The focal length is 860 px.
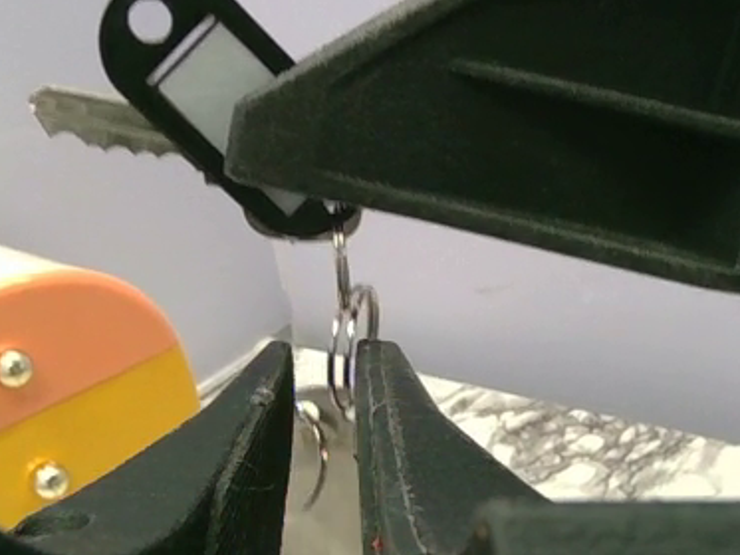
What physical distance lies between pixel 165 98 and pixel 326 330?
84.7cm

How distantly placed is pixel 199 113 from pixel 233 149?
0.011 meters

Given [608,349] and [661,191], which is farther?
[608,349]

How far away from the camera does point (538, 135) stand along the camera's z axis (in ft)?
0.435

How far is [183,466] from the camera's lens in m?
0.089

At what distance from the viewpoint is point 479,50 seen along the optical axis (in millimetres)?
128

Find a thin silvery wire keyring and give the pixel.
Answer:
(352, 328)

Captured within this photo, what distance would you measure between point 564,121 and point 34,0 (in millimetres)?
656

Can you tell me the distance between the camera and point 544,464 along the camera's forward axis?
0.678 meters

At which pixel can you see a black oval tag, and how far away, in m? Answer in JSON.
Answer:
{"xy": [195, 72], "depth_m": 0.131}

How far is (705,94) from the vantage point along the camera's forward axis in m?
0.135

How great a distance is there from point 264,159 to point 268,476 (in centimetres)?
4.7

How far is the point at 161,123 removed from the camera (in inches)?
5.22

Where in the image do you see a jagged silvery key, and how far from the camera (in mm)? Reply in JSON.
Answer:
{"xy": [92, 121], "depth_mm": 136}

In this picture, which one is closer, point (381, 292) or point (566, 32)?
point (566, 32)

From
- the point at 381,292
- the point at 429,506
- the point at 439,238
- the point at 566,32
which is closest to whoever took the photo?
the point at 429,506

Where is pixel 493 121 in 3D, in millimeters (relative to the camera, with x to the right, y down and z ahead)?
(19, -24, 131)

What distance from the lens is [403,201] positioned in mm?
131

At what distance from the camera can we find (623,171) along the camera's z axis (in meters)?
0.136

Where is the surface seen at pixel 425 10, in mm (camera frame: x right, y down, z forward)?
(8, -39, 125)
